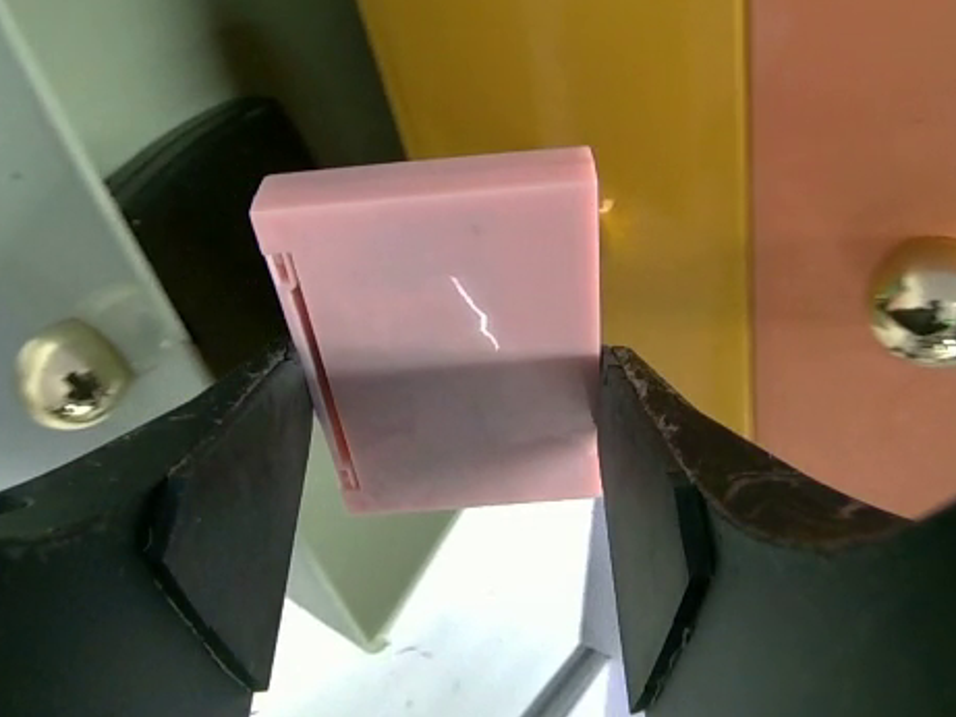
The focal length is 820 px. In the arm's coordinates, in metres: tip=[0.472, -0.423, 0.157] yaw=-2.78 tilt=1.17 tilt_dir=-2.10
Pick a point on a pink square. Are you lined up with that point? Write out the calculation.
Pink square: pixel (448, 326)
Spot straight below the gripper: (455, 360)
Gap right in the image ≈ -0.014 m
Gap up in the image ≈ 0.012 m
Image right, in the arm's axes = (cos(yaw), sin(yaw)) = (cos(-2.78), sin(-2.78)) = (-0.935, -0.354)
Image up, in the arm's axes = (-sin(yaw), cos(yaw)) = (0.354, -0.935)
Move = gap right × image right + gap up × image up = -0.014 × (-0.935, -0.354) + 0.012 × (0.354, -0.935) = (0.017, -0.006) m
Target = tip + move = (0.472, -0.423) + (0.017, -0.006) = (0.489, -0.429) m
Length of the move = √(0.017² + (-0.006)²) = 0.018 m
Lined up (within 0.02 m)? 0.018 < 0.02, so yes
